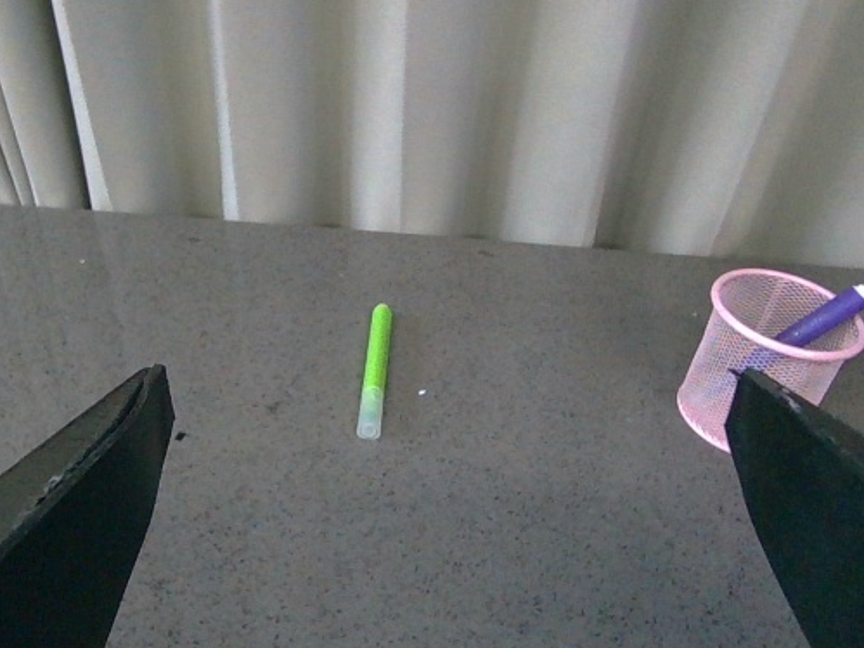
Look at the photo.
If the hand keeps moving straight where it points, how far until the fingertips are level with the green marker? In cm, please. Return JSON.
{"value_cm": 27.0}
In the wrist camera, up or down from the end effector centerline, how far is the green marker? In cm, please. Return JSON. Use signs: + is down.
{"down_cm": 25.3}
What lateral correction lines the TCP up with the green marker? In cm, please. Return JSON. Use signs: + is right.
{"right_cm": -1.4}
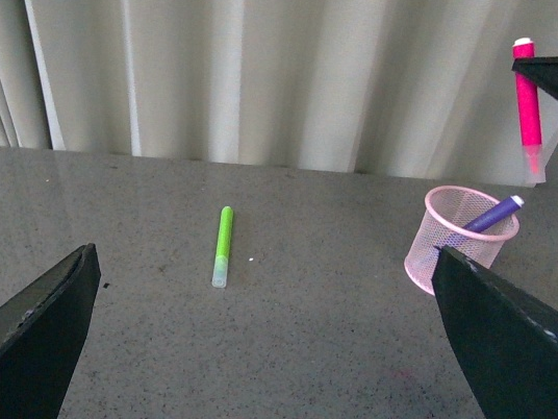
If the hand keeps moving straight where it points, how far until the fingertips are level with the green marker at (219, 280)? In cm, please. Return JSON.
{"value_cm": 26.0}
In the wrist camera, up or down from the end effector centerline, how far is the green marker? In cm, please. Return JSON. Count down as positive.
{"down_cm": 25.9}
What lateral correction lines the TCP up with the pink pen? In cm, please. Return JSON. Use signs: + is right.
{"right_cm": 21.7}
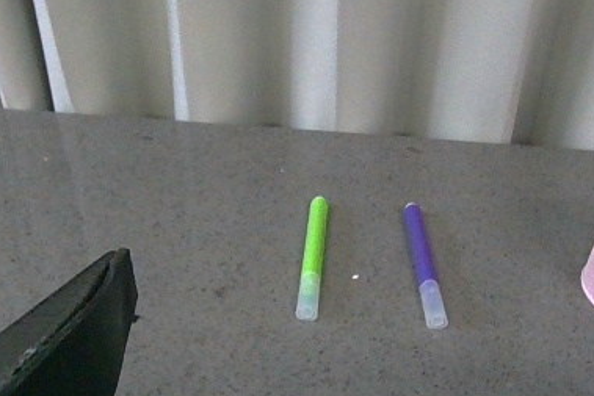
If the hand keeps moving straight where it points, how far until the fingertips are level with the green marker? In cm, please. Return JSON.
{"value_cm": 26.8}
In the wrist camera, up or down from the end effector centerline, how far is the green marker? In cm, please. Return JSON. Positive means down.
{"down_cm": 25.6}
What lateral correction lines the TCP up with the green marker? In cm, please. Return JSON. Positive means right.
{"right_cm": -1.9}
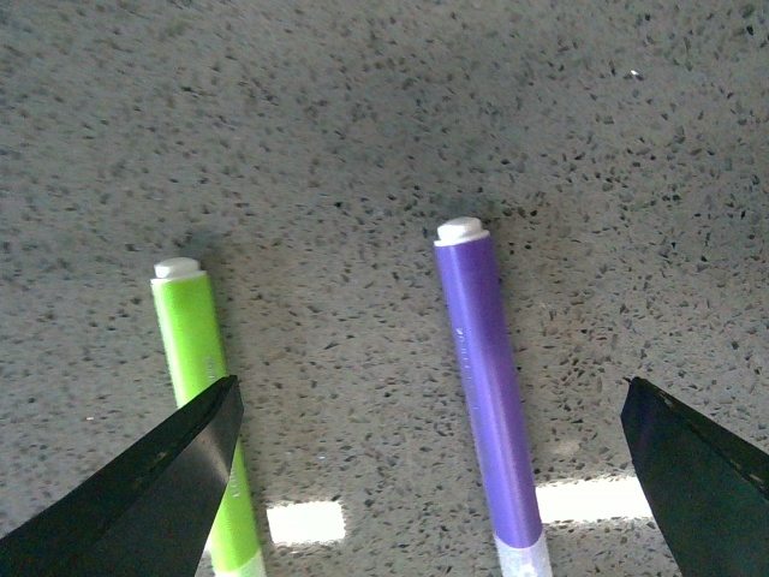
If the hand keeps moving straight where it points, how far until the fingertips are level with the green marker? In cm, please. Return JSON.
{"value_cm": 3.7}
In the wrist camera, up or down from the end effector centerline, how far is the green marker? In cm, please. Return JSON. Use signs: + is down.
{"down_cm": -0.4}
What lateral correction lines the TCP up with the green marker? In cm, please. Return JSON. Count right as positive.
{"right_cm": -6.4}
